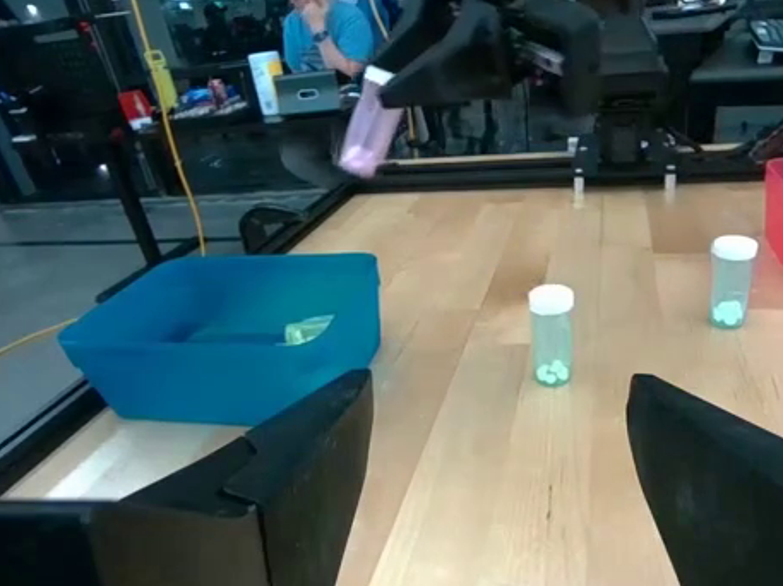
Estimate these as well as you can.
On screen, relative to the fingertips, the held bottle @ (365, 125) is higher.
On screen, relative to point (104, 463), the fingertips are higher.
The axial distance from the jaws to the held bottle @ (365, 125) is 0.250 meters.
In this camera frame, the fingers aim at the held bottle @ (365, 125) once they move up.
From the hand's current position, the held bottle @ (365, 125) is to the left.
